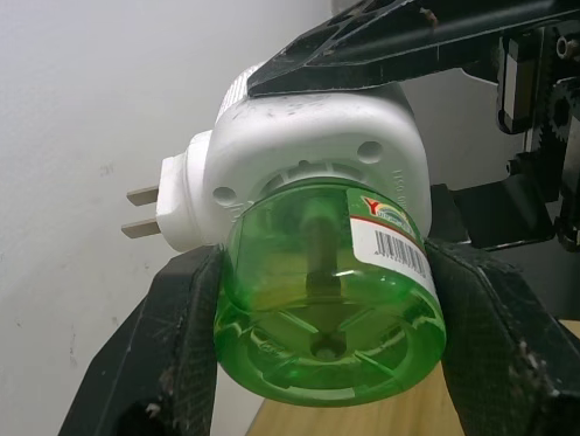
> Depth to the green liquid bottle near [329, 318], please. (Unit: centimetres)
7.8 cm.
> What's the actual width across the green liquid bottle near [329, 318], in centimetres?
4.0 cm.
